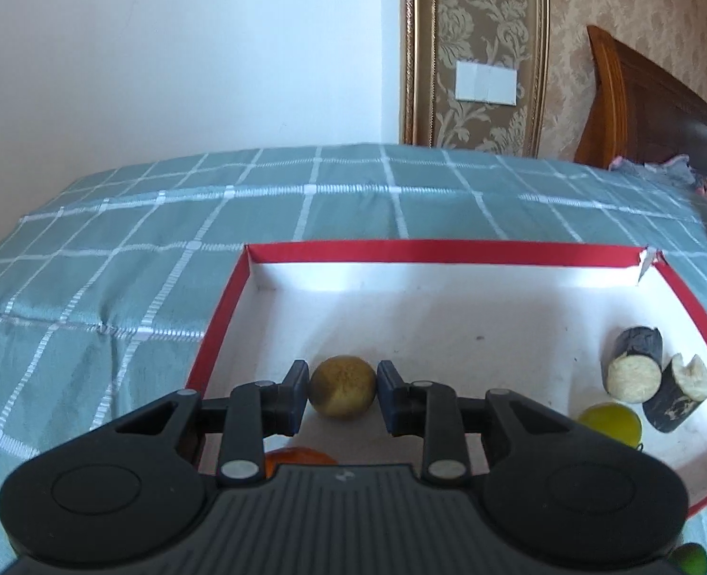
Query: Taking depth into account, what's the distance between point (146, 154) and the round brown fruit seen at (343, 387)?
A. 75.4 centimeters B. 39.4 centimeters
Result: A
Query: Guess how far the round brown fruit seen at (343, 387) is from the lens.
A. 21.1 centimeters B. 14.0 centimeters
Result: B
Query: What depth does the camera see point (477, 272) at?
A. 37.5 centimeters B. 22.1 centimeters C. 63.7 centimeters
Result: B
Query: Of point (78, 108) and point (462, 324), which one is farther from the camera?
A. point (78, 108) B. point (462, 324)
Result: A
Query: Which has the larger depth value, point (426, 370) or point (601, 127)?
A. point (601, 127) B. point (426, 370)
Result: A
